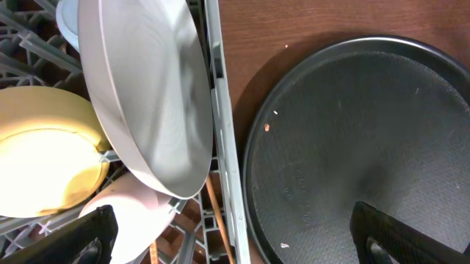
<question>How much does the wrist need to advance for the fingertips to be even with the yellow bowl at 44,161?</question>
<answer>91 mm ahead.</answer>
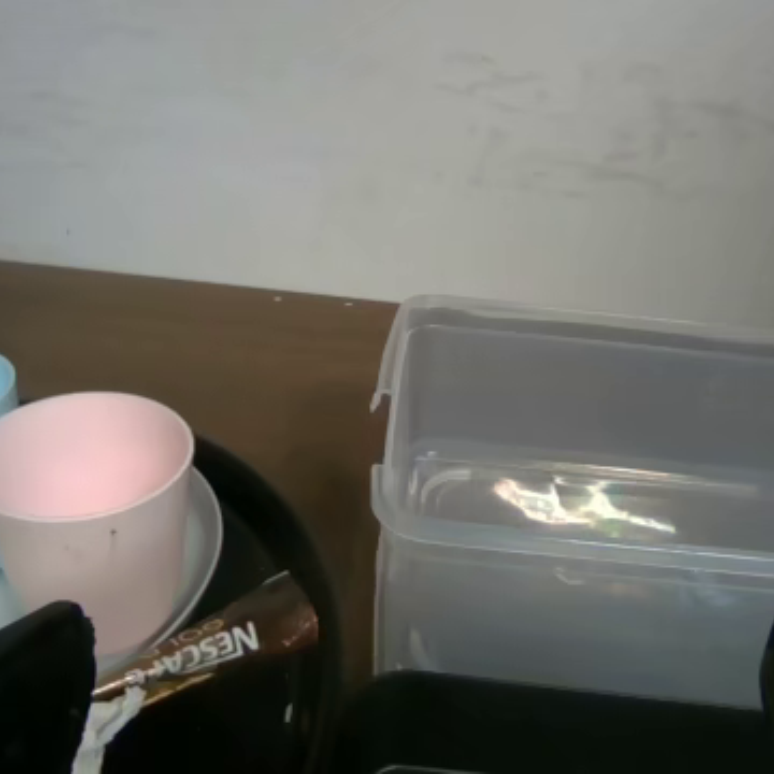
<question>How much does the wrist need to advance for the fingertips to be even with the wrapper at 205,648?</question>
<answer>127 mm ahead.</answer>
